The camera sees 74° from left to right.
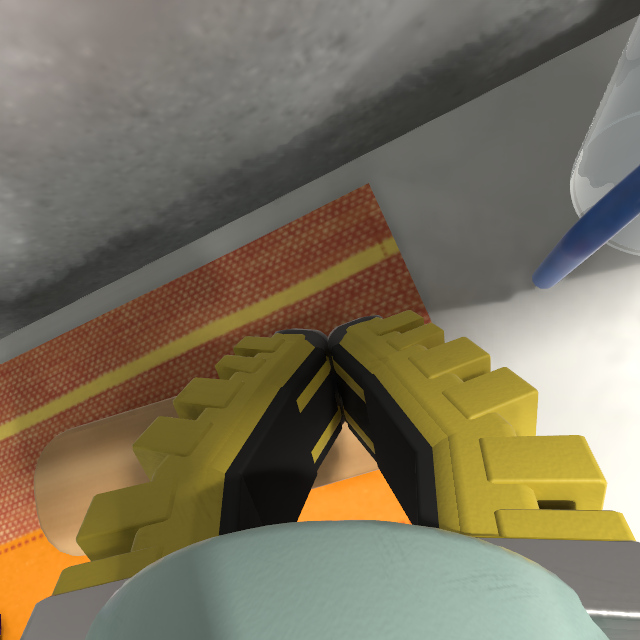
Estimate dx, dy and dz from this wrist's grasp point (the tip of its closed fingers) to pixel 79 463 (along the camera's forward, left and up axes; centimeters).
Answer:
(12.9, 14.3, -6.4)

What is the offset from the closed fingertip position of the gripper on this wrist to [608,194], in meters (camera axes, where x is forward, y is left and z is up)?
(0.013, -0.083, 0.057)

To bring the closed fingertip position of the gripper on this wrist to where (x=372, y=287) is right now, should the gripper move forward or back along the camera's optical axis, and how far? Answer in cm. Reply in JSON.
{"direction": "forward", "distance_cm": 13.6}

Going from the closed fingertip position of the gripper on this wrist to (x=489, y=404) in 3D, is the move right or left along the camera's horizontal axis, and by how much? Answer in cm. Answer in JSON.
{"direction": "right", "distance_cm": 2.6}

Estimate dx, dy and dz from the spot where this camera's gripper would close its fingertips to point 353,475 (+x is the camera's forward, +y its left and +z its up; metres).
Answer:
(0.087, -0.011, -0.055)

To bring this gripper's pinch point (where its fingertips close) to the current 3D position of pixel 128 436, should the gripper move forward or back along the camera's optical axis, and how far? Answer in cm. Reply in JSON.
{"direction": "forward", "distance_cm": 12.2}

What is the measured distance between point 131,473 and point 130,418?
0.030 metres

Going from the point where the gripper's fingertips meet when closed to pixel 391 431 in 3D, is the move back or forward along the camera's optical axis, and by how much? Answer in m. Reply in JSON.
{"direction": "back", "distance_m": 0.032}

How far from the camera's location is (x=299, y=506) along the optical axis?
0.101 metres

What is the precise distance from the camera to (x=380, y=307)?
9.85 inches

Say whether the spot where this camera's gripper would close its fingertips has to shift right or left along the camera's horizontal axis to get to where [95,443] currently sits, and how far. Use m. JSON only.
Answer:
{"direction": "left", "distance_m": 0.133}

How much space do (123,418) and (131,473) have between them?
0.030 m

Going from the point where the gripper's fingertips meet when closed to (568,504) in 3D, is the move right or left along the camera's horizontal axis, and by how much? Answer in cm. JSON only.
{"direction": "right", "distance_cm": 3.2}

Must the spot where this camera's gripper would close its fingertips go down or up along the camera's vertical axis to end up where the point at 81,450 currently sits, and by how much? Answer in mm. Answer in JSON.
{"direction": "down", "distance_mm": 56}

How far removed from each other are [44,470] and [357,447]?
0.189 m

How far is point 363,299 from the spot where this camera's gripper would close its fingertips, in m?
0.142

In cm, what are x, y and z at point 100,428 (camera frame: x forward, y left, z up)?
(24.4, 12.6, -6.2)

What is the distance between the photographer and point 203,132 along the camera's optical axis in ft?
0.847

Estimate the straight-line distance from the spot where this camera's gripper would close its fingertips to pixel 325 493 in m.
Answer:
0.153

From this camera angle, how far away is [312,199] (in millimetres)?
273
